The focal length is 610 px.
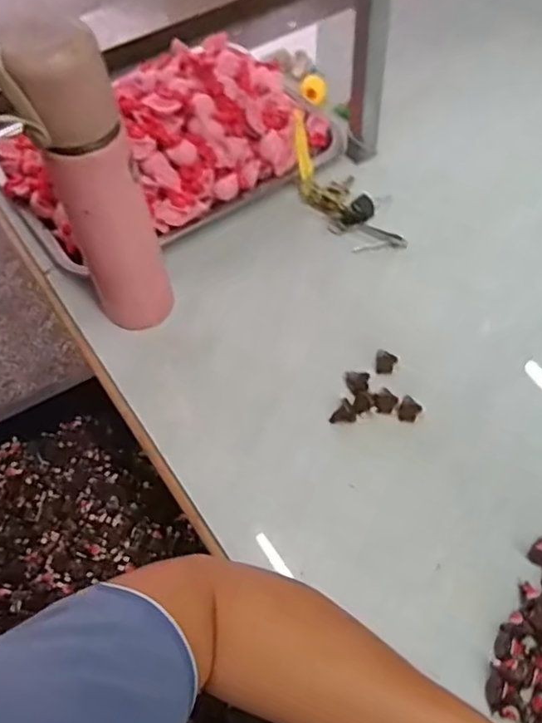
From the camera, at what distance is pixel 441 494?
49.8 centimetres

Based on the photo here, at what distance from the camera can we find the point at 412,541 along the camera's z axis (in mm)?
478

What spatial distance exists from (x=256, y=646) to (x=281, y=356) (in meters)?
0.267

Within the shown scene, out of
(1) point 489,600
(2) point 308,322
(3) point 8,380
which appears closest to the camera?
(1) point 489,600

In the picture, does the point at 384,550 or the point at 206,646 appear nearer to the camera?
the point at 206,646

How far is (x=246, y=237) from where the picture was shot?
66.2 centimetres

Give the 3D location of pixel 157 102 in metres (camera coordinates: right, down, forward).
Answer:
(-0.118, -0.267, 0.682)

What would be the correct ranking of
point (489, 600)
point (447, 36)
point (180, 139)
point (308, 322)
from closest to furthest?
point (489, 600), point (308, 322), point (180, 139), point (447, 36)

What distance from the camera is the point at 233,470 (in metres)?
0.521

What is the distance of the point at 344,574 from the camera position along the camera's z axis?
1.528ft

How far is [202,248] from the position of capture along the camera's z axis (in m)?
0.652

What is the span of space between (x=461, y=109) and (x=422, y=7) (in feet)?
0.684

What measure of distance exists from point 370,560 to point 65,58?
1.354 ft

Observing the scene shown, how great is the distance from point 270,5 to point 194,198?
1905 millimetres

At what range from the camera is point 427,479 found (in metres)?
0.507

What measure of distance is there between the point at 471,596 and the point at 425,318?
10.60 inches

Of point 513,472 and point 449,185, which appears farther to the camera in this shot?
point 449,185

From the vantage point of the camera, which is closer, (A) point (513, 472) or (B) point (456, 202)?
(A) point (513, 472)

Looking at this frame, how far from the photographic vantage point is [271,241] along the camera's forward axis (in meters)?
0.659

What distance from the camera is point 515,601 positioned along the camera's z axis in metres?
0.439

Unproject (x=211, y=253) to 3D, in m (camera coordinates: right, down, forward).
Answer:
(-0.060, -0.108, 0.648)

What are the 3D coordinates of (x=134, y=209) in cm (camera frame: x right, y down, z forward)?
(-11.0, -12.0, 51.8)

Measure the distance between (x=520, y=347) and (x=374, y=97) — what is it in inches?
12.22
